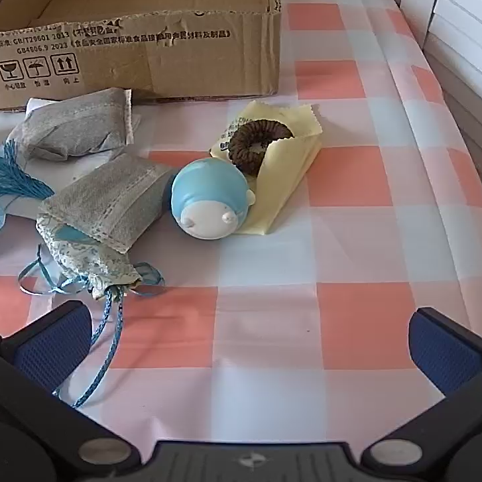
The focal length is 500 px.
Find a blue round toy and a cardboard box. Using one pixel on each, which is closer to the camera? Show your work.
Blue round toy: pixel (211, 198), depth ≈ 27.7 cm
Cardboard box: pixel (170, 28), depth ≈ 33.9 cm
Depths: 27.7 < 33.9
Closer to the camera: blue round toy
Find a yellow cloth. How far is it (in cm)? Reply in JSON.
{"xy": [288, 156], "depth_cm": 31.6}
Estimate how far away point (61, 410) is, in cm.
6.4
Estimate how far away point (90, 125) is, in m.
0.343
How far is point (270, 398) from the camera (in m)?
0.233
